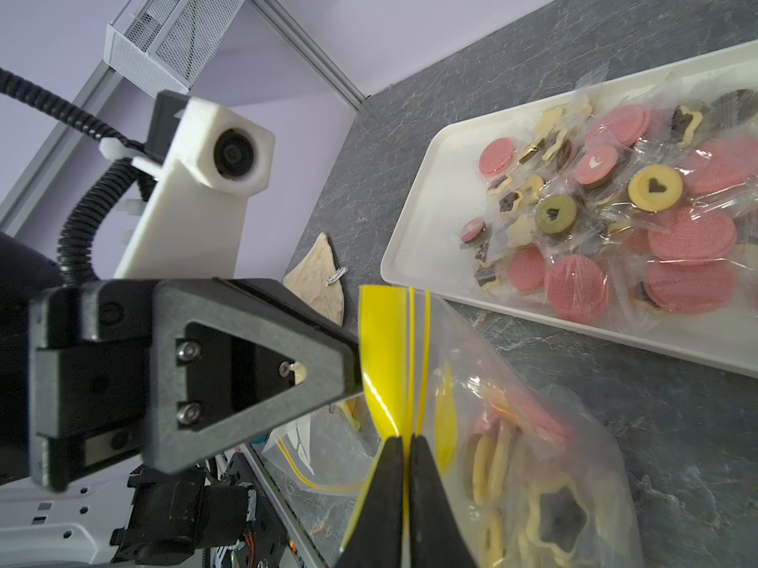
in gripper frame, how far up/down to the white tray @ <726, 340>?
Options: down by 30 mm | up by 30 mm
down by 30 mm
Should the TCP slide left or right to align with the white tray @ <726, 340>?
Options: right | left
right
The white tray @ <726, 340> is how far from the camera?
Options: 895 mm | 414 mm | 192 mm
192 mm
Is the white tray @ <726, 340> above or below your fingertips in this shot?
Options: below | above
above
